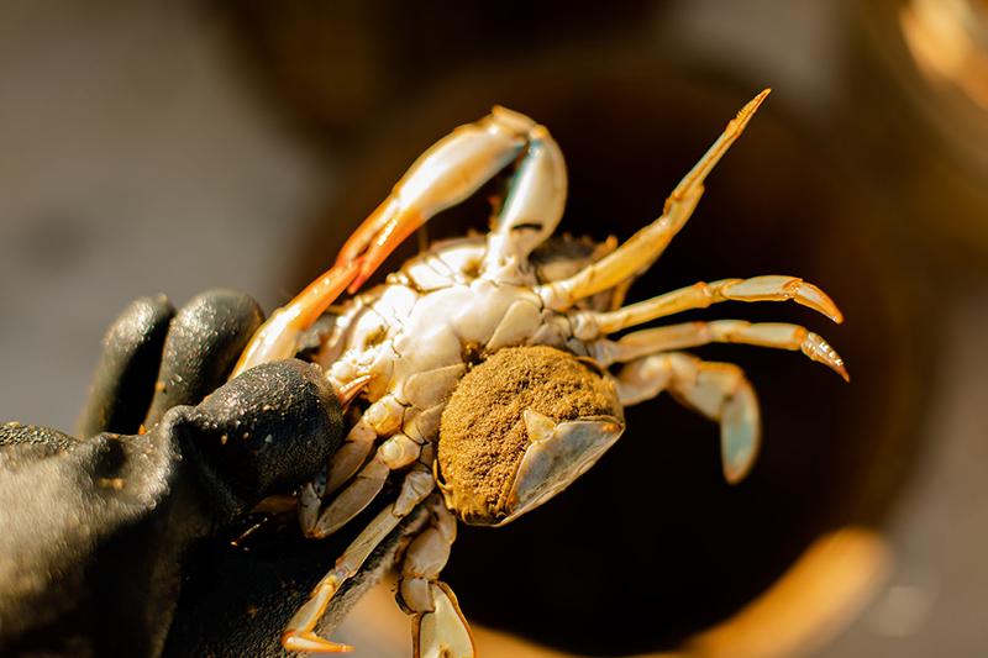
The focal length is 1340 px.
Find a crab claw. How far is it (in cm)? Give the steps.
Position in the image: (437, 184)
Edges: (336, 263), (524, 115)
Apparent size = √((524 − 336)² + (263 − 115)²) = 239 px
Physical size ≈ 6.4 cm
Distance from the camera = focal length × physical size / apparent size = 1340 × 6.4 / 239 = 35.9 cm
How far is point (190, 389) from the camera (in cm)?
32.6
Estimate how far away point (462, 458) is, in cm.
31.3
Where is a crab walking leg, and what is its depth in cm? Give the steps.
Position in the image: (705, 300)
Edges: (574, 320), (821, 290)
Apparent size = √((821 − 574)² + (320 − 290)²) = 249 px
Physical size ≈ 6.3 cm
Distance from the camera = focal length × physical size / apparent size = 1340 × 6.3 / 249 = 33.9 cm
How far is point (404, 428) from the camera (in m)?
0.329
